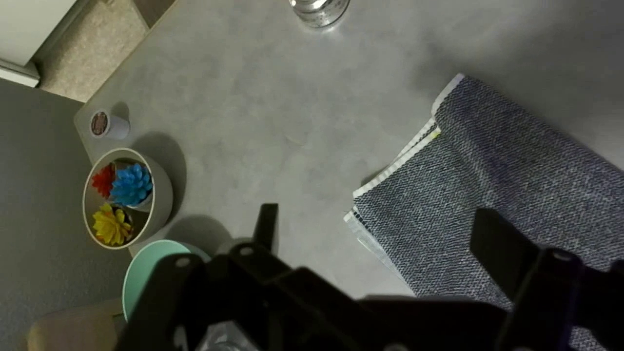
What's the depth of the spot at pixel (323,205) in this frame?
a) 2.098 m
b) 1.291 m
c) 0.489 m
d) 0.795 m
c)
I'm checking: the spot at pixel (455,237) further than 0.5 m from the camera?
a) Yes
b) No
b)
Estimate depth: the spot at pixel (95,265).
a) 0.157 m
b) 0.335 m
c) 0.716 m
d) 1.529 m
c)
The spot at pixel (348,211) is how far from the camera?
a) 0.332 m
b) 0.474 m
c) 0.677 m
b)
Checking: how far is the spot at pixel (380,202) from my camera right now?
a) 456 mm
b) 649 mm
a)
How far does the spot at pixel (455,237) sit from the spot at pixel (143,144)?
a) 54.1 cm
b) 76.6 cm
a)
